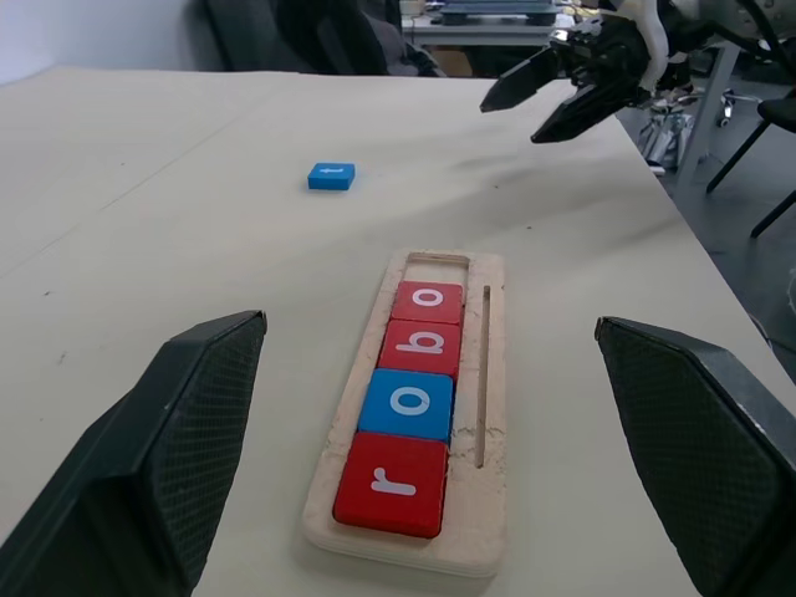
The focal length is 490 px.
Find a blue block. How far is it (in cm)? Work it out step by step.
Position in the image: (407, 403)
Opposite edges: (366, 398), (451, 409)
Apparent span = sqrt((451 - 366)^2 + (409 - 398)^2) = 86 px
Real span ≈ 2.9 cm
Depth = focal length * real span / apparent span = 490 * 2.9 / 86 = 16.5 cm
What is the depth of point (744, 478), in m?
0.06
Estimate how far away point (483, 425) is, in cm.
16.5
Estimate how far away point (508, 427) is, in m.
0.17
